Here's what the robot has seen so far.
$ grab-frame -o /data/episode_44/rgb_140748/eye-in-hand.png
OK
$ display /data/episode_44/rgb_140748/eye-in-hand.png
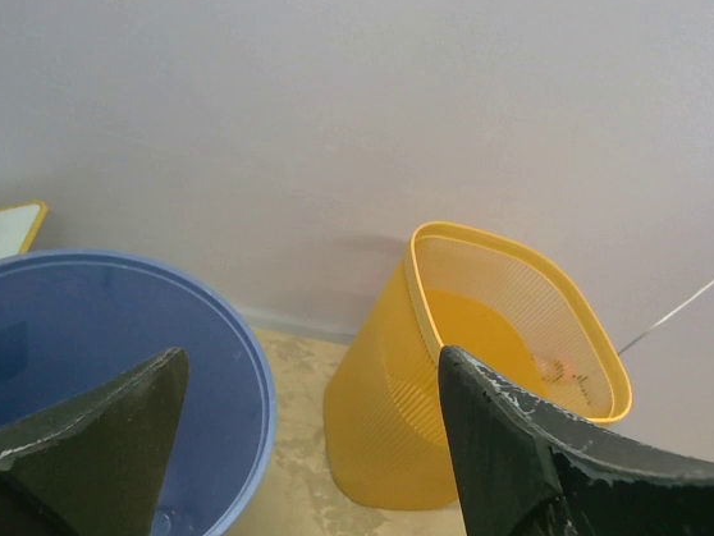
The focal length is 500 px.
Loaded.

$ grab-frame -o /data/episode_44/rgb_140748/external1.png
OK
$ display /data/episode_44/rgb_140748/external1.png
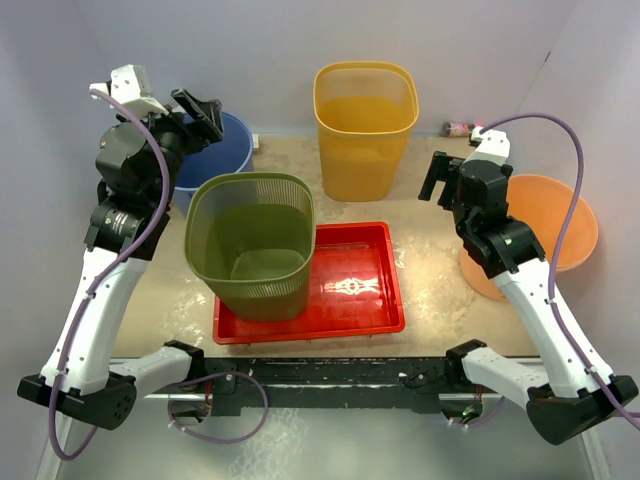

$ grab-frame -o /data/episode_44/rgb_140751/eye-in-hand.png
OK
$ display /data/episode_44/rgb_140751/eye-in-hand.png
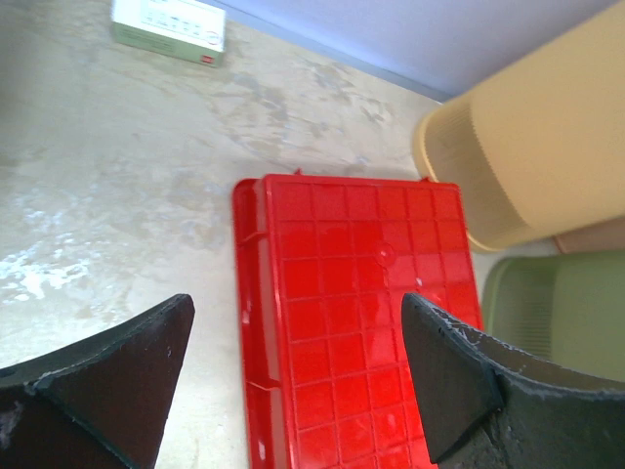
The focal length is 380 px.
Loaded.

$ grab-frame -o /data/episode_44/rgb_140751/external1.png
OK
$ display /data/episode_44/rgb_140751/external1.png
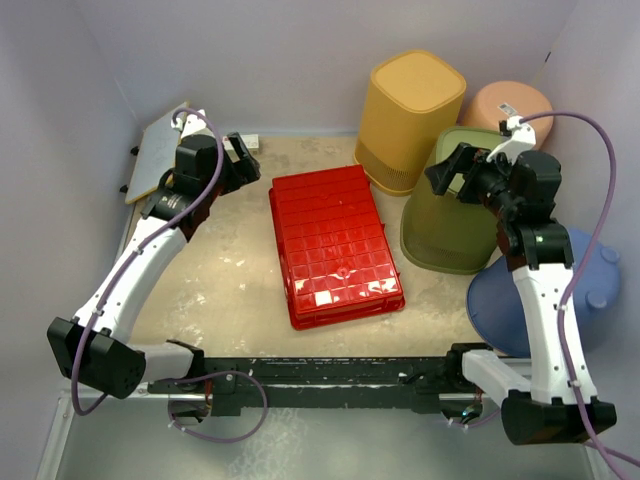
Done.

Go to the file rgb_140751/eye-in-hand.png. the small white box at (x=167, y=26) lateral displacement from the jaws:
6 in to the left.
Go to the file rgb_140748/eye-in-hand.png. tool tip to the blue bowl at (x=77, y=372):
15 in.
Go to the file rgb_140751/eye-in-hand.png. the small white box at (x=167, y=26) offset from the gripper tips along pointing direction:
14 in.
